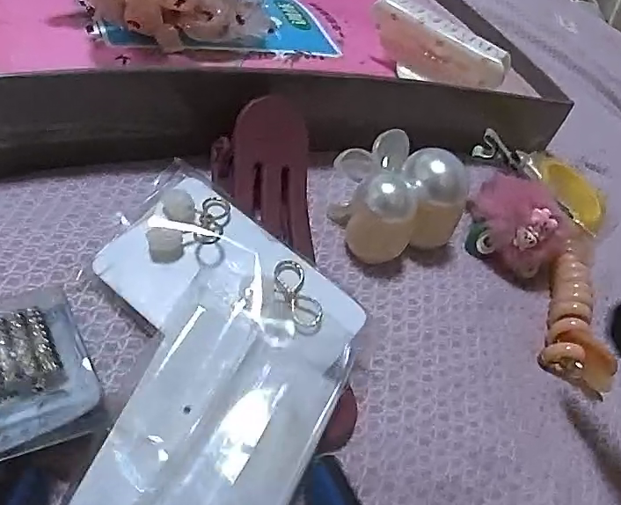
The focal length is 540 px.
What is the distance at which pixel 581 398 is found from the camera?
0.177 m

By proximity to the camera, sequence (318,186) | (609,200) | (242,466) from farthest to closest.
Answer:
1. (609,200)
2. (318,186)
3. (242,466)

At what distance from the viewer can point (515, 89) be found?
0.961ft

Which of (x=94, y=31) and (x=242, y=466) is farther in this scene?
(x=94, y=31)

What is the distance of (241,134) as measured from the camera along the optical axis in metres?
0.163

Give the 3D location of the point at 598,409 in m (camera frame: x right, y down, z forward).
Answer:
(0.111, 0.051, 0.177)

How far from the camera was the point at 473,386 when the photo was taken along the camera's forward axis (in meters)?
0.160

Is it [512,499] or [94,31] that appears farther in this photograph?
[94,31]

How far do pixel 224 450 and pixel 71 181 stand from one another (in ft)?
0.333

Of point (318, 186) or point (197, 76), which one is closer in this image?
point (197, 76)

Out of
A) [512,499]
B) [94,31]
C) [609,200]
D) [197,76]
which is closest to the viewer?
[512,499]

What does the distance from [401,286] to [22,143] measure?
128 mm

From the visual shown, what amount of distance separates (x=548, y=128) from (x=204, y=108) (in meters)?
0.190

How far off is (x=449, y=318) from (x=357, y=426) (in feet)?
0.184

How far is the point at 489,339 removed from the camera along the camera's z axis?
17.6cm

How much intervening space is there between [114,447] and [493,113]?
21.2cm

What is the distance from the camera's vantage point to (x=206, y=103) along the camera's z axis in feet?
0.550

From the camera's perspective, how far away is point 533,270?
20.0 centimetres

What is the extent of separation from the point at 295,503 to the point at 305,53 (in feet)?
0.711

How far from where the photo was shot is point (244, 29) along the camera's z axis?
0.232 meters

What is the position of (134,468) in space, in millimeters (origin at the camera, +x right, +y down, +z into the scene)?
(-33, 41, 93)

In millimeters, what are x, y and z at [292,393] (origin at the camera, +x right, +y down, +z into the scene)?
(-3, 30, 115)

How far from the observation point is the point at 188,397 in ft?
0.339
